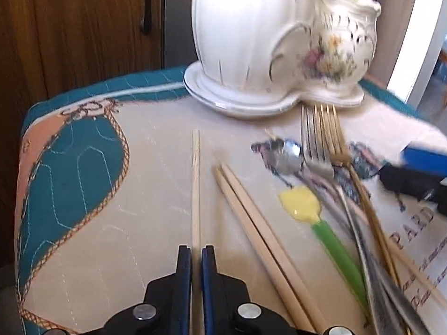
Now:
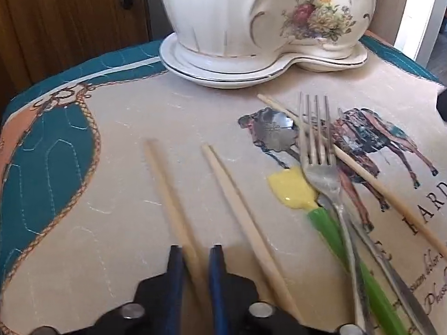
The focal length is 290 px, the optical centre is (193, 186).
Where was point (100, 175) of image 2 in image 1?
[130, 182]
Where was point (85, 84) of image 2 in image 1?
[112, 100]
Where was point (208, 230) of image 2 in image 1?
[228, 236]
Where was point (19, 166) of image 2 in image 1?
[49, 167]
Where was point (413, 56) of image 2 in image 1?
[406, 97]
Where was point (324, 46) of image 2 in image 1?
[327, 86]
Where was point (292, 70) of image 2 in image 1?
[298, 106]
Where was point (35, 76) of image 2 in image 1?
[52, 87]
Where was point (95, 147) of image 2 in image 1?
[124, 157]
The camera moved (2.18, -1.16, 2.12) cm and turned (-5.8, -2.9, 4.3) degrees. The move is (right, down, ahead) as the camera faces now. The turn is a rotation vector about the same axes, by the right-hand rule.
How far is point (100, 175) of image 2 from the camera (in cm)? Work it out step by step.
Match in image 1: (130, 182)
Lens distortion: small
Without the rotation = (130, 182) rotated by (5.8, 2.9, -4.3) degrees = (144, 157)
Parallax in x = 144 - 100 = 44 px
Pixels from centre = 144 - 193 = -49 px
Depth = (focal length × move right - pixels from centre × move ahead) / parallax = (290 × 2.18 - (-49) × 2.12) / 44 = (632.2 - (-103.88)) / 44 = 736.08 / 44 = 16.7 cm
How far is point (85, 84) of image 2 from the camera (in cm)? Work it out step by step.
Match in image 1: (112, 100)
Lens distortion: too large to triangulate
Depth ≈ 21.1 cm
